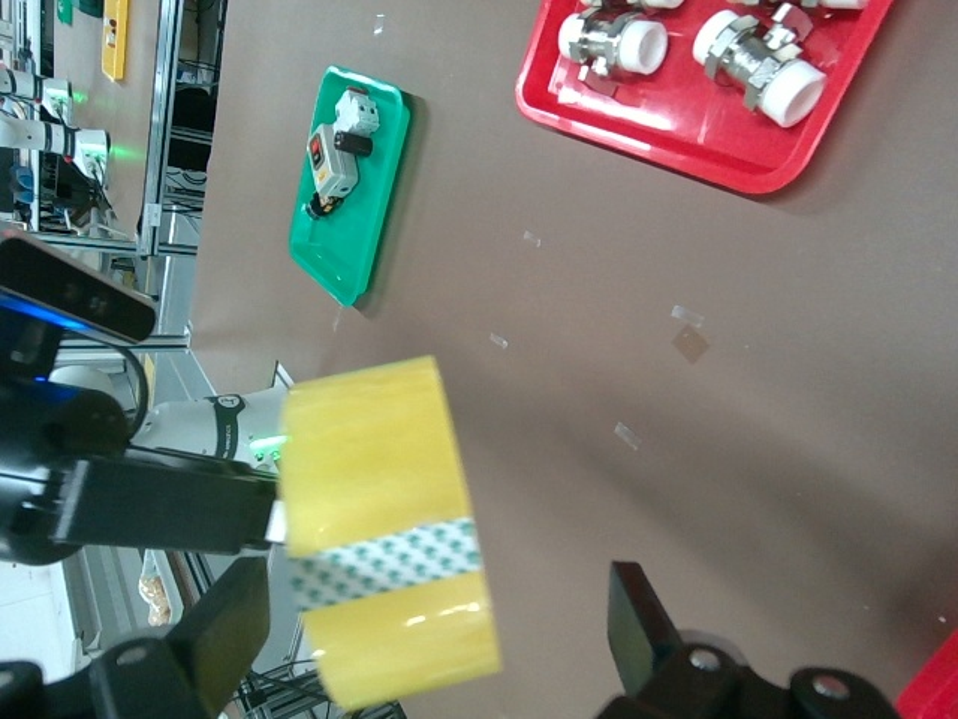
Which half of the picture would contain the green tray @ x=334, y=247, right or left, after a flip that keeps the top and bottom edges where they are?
right
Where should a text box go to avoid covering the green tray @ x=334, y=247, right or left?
right
